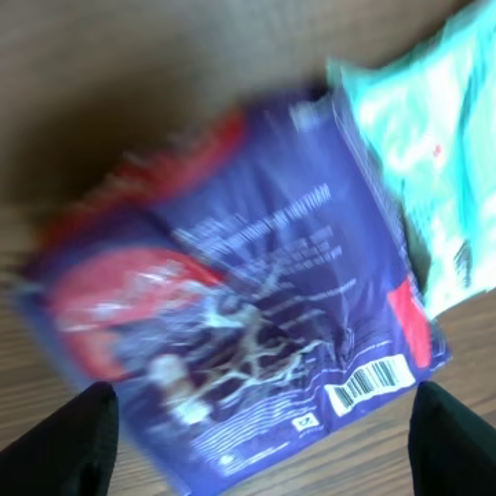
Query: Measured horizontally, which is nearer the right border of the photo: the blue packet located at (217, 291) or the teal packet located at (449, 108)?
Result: the teal packet
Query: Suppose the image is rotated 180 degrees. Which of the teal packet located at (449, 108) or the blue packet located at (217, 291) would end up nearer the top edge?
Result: the blue packet
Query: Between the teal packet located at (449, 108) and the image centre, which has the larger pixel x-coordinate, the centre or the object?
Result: the object
